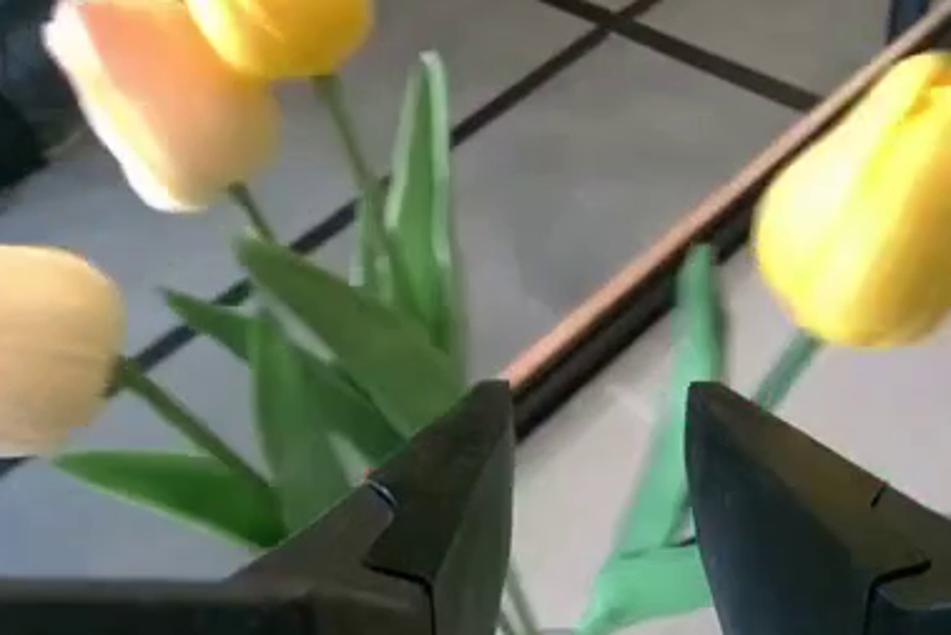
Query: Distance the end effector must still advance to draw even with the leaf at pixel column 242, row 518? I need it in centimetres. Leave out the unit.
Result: 6
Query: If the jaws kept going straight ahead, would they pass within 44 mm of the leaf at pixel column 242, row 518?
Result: No
